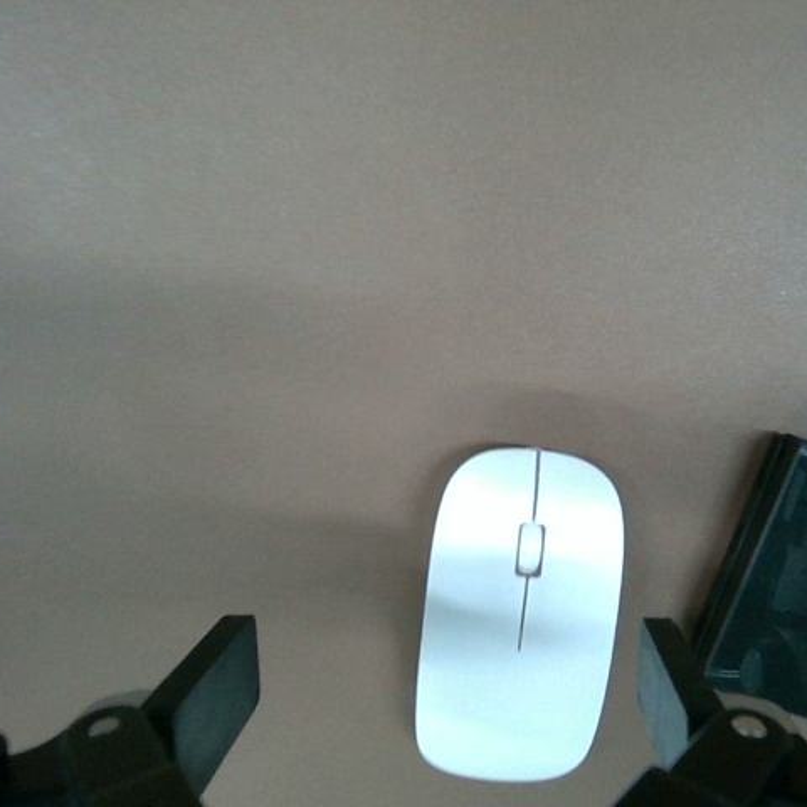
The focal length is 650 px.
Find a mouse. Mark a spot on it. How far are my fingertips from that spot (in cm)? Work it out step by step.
Where the fingertips would meet: at (448, 657), depth ~ 16.4 cm
Mouse: at (523, 587), depth ~ 18.1 cm
Ahead = object depth - fingertip depth = 18.1 - 16.4 = 1.7 cm
Right of the fingertips ~ 2.0 cm
Down from the fingertips ~ -1.3 cm
Distance = sqrt(ahead**2 + right**2 + down**2) = sqrt(1.7**2 + 2.0**2 + (-1.3)**2) = 2.9 cm
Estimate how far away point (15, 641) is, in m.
0.207
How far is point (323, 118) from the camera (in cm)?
18.3
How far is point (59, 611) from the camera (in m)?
0.206
